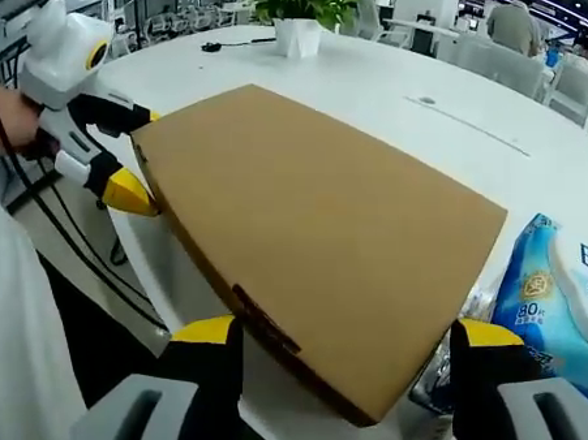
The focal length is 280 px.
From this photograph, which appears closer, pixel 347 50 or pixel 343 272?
pixel 343 272

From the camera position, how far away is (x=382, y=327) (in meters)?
0.10

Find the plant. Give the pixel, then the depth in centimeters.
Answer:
(300,1), 58.3 centimeters

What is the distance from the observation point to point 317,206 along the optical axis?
0.487 ft

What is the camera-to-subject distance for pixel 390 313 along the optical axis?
0.10 m

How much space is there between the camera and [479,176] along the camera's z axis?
0.32 m

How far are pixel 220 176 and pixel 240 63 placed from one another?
0.71 m

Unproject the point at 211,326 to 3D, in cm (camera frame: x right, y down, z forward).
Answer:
(-3.5, 4.4, 10.4)

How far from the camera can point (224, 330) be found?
0.10 m

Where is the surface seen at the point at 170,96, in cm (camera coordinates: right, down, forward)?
(-29.6, -27.3, 54.4)

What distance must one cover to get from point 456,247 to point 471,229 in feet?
0.06

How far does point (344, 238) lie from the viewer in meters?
0.13

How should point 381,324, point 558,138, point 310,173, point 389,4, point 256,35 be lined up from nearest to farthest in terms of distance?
point 381,324
point 310,173
point 558,138
point 256,35
point 389,4

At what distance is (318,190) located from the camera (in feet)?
0.52

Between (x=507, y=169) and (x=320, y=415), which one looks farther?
(x=507, y=169)

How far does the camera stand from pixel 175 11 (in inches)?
182.57

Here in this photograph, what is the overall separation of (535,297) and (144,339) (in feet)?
3.79

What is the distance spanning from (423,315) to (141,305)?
1148 millimetres
